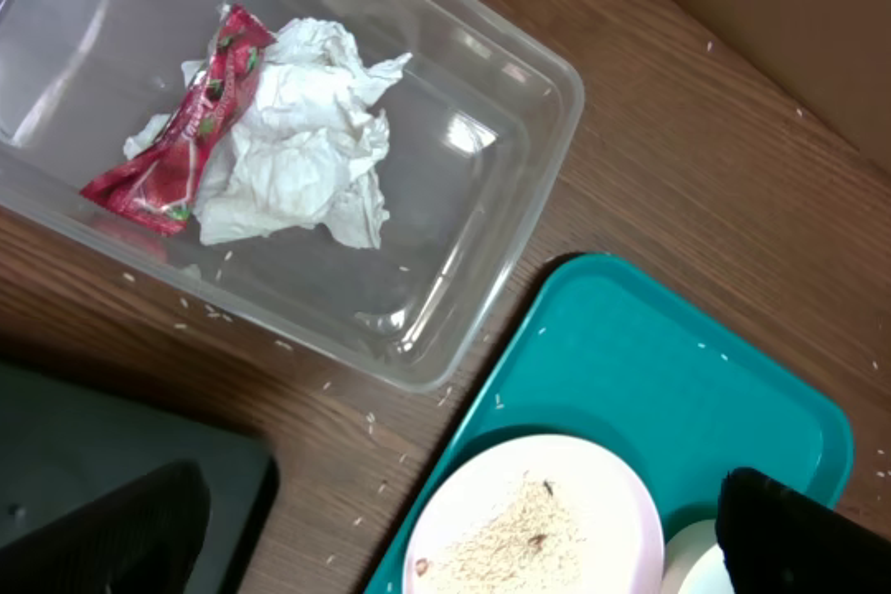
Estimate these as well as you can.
How far must I translate sideways so my jaws align with the crumpled tissue?
A. 93 mm to the right
B. 93 mm to the left
B
Determine how far the end effector tips are from the red wrapper.
A. 446 mm
B. 266 mm
B
how much up/down does the arm need to go, in the gripper frame, to face the crumpled tissue straight on
Give it in mm.
19 mm up
How far does the plate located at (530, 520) sit to either side of the jaws?
A. 46 mm to the left
B. 46 mm to the right
B
